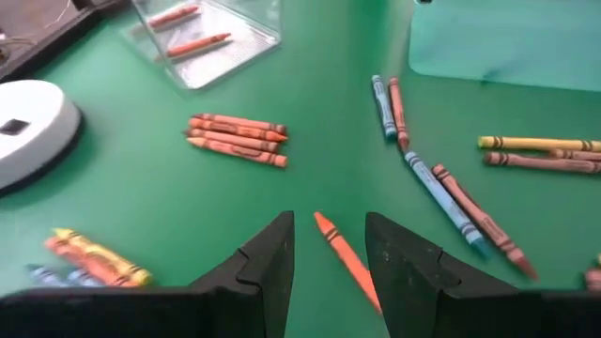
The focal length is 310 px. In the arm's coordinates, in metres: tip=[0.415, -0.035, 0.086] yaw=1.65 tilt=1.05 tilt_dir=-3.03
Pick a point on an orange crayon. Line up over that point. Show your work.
Orange crayon: pixel (346, 255)
Going straight down, the gripper lands at: (329, 302)
Offset right in the image ~ 0.012 m
Offset up in the image ~ 0.026 m
Image right, in the arm's axes = (cos(yaw), sin(yaw)) = (cos(1.65), sin(1.65)) = (-0.079, 0.997)
Image up, in the arm's axes = (-sin(yaw), cos(yaw)) = (-0.997, -0.079)
Move = offset right * image right + offset up * image up = 0.012 * (-0.079, 0.997) + 0.026 * (-0.997, -0.079) = (-0.027, 0.010) m
Target = tip + move = (0.415, -0.035) + (-0.027, 0.010) = (0.388, -0.025) m
Length of the move = sqrt((-0.027)**2 + 0.010**2) = 0.029 m
Lined up to begin with (within 0.02 m)? 0.029 >= 0.02, so no
